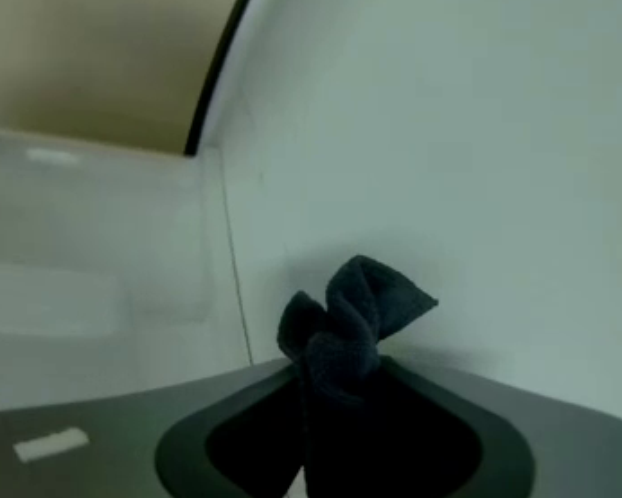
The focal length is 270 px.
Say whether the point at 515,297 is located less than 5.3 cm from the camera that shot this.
No.
